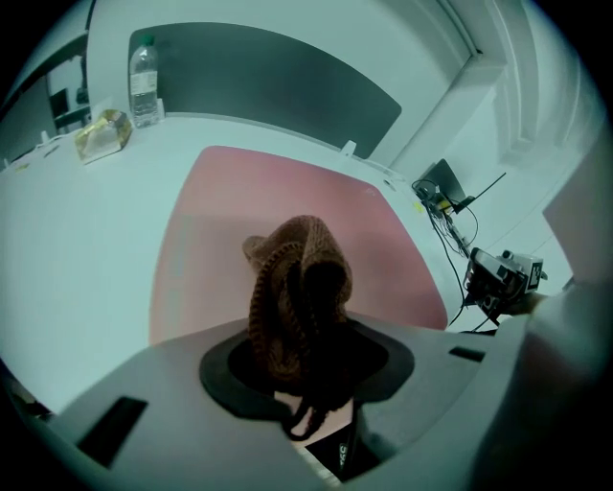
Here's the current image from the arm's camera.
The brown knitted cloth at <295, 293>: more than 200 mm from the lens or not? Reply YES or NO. NO
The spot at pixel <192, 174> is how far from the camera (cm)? ~15.9 cm
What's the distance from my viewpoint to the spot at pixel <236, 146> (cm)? ~23.5 cm
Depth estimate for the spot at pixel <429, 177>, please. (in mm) ~628 mm
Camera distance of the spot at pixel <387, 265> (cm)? ~21.5 cm
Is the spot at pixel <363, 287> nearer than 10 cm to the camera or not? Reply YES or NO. NO
